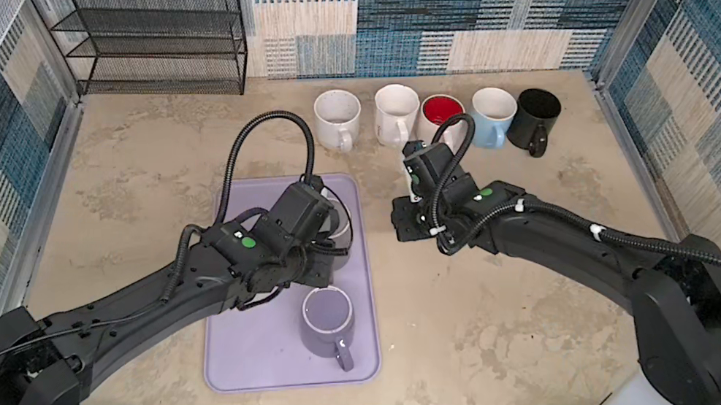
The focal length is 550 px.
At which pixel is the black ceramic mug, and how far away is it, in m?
(537, 111), 1.043 m
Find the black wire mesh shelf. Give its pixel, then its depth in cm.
(131, 11), 112.1 cm
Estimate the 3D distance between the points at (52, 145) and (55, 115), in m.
0.07
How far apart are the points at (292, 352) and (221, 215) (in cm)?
30.9
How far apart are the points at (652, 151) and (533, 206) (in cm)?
65.3
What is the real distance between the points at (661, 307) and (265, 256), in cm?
36.3
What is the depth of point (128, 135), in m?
1.15
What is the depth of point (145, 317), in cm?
48.9
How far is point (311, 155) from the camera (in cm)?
73.1
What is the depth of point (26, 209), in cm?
108.1
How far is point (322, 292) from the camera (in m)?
0.83
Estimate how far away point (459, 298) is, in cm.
91.6
